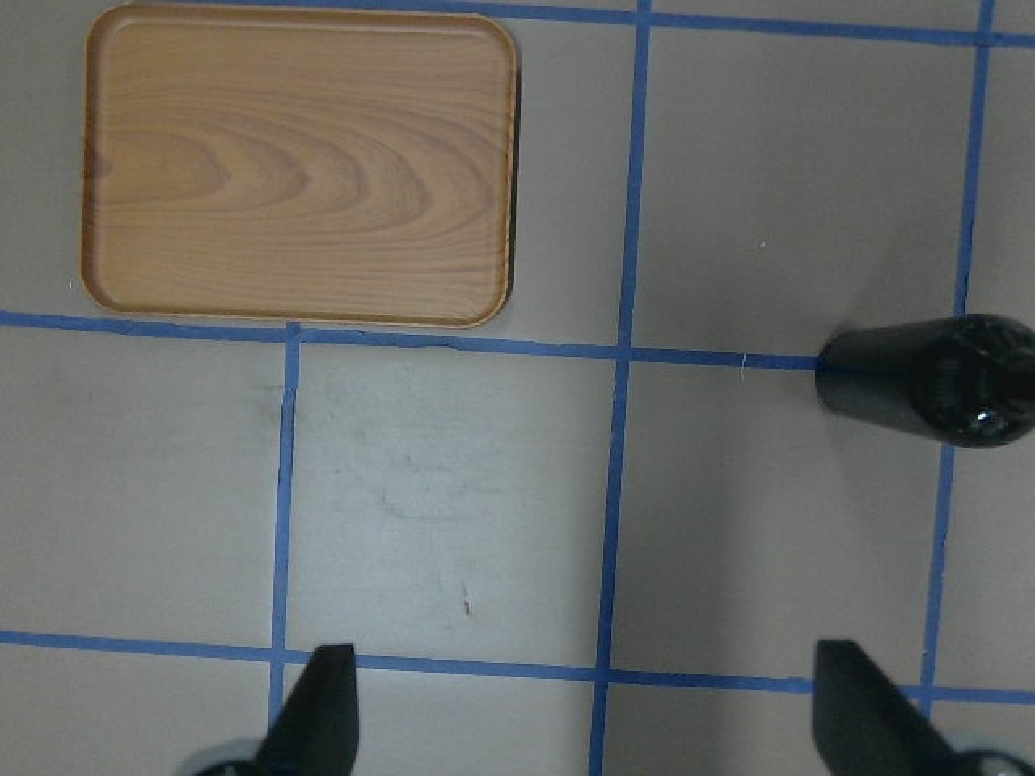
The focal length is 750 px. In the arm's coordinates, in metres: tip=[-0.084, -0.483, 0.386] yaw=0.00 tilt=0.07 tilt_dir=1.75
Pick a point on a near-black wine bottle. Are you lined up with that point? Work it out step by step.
Near-black wine bottle: pixel (954, 379)
Where the gripper would land: (546, 451)
Offset right in the image ≈ 0.204 m
Offset up in the image ≈ 0.054 m
Image right, in the arm's axes = (cos(yaw), sin(yaw)) = (cos(0.00), sin(0.00)) = (1.000, 0.000)
Image up, in the arm's axes = (-sin(yaw), cos(yaw)) = (0.000, 1.000)
Move = offset right * image right + offset up * image up = 0.204 * (1.000, 0.000) + 0.054 * (0.000, 1.000) = (0.204, 0.054) m
New position = tip + move = (-0.084, -0.483) + (0.204, 0.054) = (0.120, -0.429) m
Length of the move = sqrt(0.204^2 + 0.054^2) = 0.211 m
Lined up (within 0.02 m)? 0.211 >= 0.02, so no
